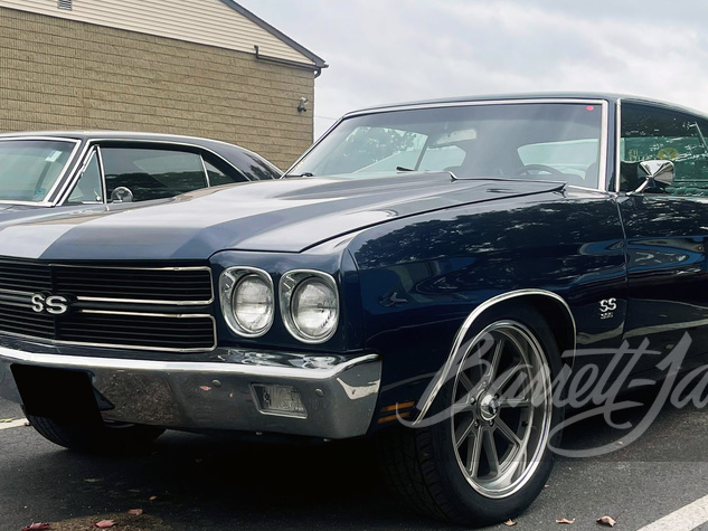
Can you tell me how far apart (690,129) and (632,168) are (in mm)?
942

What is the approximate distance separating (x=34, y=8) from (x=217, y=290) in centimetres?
1890

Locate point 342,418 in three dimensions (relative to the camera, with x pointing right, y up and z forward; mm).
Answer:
(-32, -439, 2887)

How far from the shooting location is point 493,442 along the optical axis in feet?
11.8

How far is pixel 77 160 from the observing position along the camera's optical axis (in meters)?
6.03

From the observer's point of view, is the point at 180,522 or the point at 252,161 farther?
the point at 252,161

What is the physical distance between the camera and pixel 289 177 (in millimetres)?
4825

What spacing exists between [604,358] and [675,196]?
0.96 metres

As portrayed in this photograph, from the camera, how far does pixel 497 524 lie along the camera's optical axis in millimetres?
3465

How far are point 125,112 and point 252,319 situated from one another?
1982 cm

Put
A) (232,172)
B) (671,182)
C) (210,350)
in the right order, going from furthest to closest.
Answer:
(232,172) → (671,182) → (210,350)

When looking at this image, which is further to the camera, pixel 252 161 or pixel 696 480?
pixel 252 161

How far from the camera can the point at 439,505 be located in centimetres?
327

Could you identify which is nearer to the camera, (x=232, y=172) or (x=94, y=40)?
(x=232, y=172)

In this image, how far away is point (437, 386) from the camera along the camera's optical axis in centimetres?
313

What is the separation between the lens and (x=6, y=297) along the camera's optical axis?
3.50m

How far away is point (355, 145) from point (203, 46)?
1946cm

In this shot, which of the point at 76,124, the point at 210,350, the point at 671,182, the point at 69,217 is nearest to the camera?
the point at 210,350

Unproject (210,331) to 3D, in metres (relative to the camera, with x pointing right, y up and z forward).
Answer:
(-0.43, -0.20, 3.03)

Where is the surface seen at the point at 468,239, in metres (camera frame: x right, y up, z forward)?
(0.37, 0.08, 3.27)

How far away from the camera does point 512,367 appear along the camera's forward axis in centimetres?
359

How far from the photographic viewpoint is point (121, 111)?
71.7 feet

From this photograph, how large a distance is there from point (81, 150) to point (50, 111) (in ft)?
50.2
